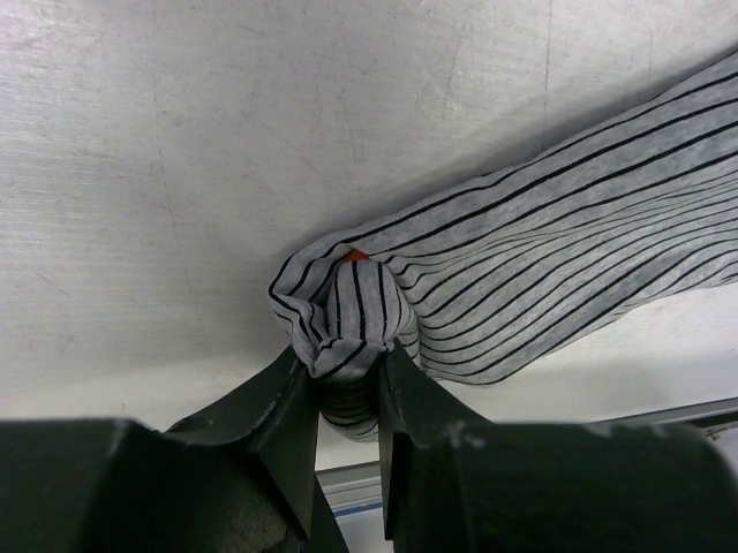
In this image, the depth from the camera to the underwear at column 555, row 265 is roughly 5.7 in.
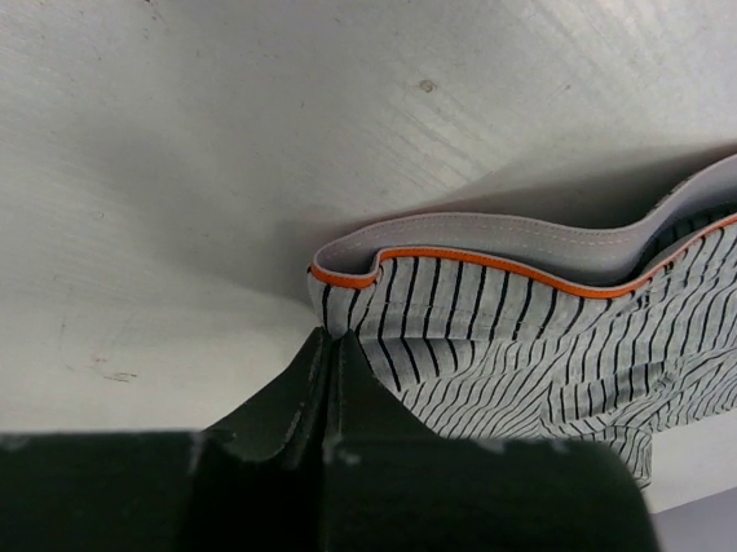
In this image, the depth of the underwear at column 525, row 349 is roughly 7.1 in.
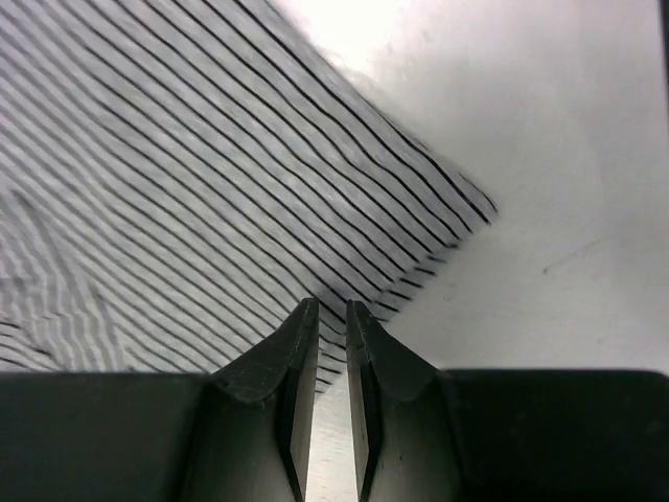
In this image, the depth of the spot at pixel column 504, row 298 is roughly 6.1 in.
